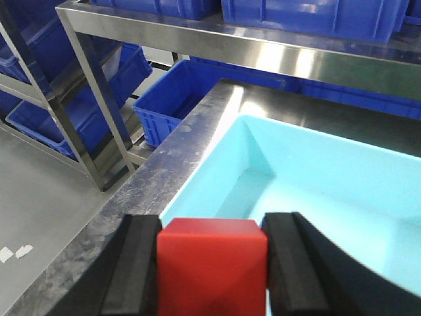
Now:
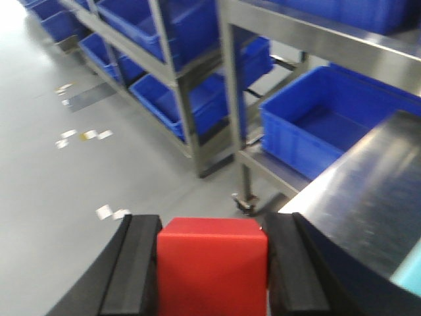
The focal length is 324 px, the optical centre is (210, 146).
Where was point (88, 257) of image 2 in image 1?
out of view
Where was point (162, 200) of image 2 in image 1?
[66, 224]
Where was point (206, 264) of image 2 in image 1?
moved
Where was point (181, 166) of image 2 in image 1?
[81, 186]
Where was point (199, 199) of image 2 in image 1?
hidden
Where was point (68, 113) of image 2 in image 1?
out of view
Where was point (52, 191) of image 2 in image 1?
out of view
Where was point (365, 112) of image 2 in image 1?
hidden
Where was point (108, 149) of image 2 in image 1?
out of view
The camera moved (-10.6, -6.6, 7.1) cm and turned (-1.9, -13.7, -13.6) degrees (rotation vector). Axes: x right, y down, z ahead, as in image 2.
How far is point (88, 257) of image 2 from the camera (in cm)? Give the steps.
Match in image 1: out of view, so can't triangulate
Depth ≈ 123.0 cm
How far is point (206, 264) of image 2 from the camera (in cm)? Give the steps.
Match in image 1: it moved, so can't triangulate
Depth ≈ 10.1 cm
